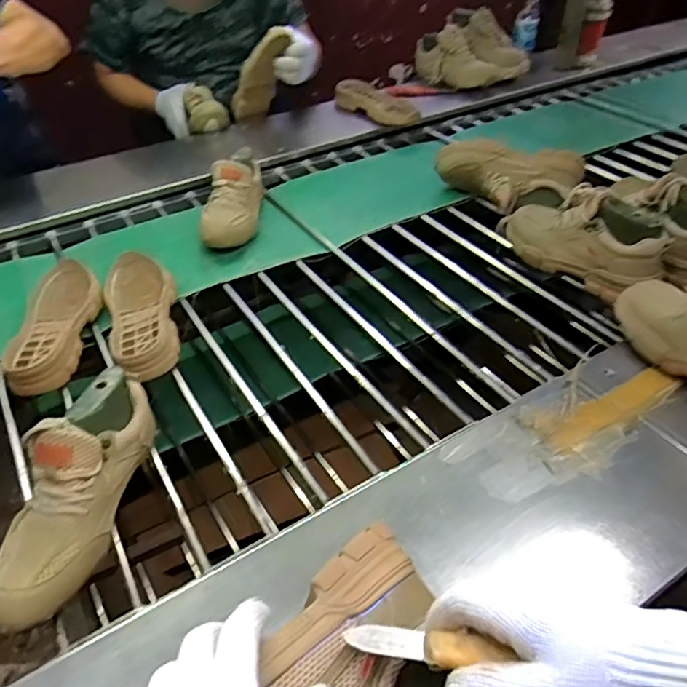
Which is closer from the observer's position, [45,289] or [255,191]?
[45,289]

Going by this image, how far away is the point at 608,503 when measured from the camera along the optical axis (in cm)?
57.8

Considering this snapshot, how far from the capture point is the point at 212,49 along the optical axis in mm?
1478

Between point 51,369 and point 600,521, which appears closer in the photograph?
point 600,521

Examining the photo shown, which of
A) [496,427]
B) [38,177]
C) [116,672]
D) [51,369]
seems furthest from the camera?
[38,177]

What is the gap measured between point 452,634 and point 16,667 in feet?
2.001

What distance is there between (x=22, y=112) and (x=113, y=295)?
1.014 metres

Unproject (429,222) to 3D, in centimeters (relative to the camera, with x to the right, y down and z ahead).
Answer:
(16.2, -22.8, 107.3)

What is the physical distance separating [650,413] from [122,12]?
1450 millimetres

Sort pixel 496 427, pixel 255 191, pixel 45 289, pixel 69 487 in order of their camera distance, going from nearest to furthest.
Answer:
1. pixel 69 487
2. pixel 496 427
3. pixel 45 289
4. pixel 255 191

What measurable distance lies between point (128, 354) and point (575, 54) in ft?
4.886

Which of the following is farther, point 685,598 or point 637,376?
point 685,598

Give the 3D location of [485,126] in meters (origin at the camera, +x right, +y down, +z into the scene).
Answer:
(0.361, -0.552, 1.458)

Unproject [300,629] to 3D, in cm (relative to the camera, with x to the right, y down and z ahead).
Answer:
(-3.0, 19.8, 38.6)

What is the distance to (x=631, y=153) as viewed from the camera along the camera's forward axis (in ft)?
4.332

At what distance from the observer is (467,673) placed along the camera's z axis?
35.1 cm

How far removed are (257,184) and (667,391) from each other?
30.58 inches

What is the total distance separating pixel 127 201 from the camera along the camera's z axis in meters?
1.136

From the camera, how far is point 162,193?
1163 millimetres

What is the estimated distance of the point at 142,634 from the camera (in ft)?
1.552

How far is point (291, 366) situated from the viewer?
2.542ft

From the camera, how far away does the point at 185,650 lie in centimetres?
35.0

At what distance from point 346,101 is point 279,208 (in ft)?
1.474
